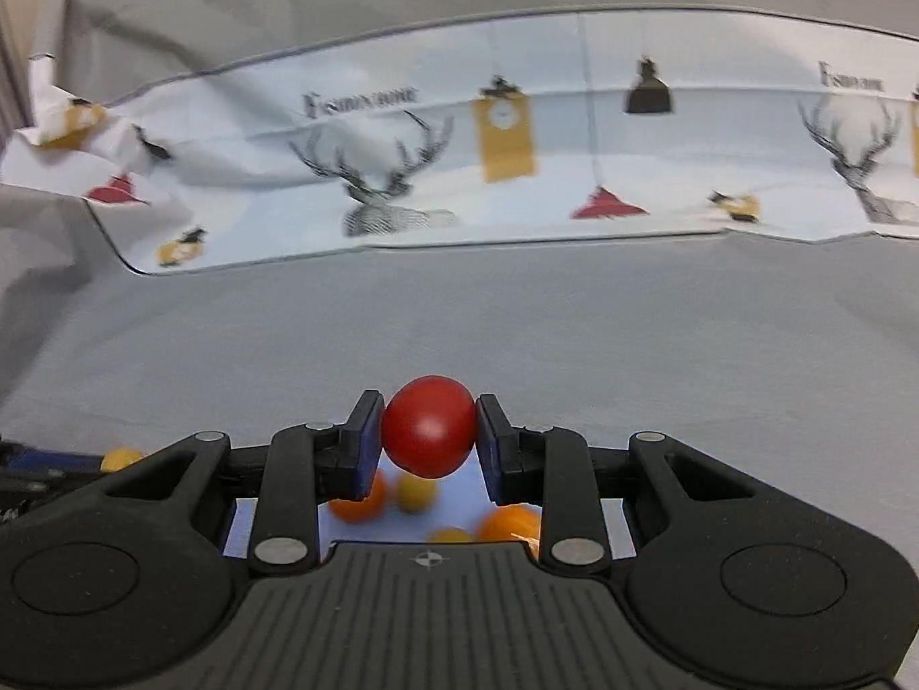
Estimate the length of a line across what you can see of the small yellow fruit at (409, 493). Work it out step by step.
Real span ≈ 2.4 cm
Endpoints: (395, 489), (435, 500)
Span in pixels = √((435 - 395)² + (500 - 489)²) = 41 px
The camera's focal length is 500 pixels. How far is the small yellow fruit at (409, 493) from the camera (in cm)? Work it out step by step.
Distance from the camera = focal length · real span / span in pixels = 500 · 2.4 / 41 = 29.3 cm
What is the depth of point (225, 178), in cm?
58.9
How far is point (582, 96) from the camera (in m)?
0.52
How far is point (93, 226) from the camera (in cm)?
45.4
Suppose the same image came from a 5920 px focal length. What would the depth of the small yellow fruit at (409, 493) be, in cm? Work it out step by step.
Distance from the camera = focal length · real span / span in pixels = 5920 · 2.4 / 41 = 346.5 cm
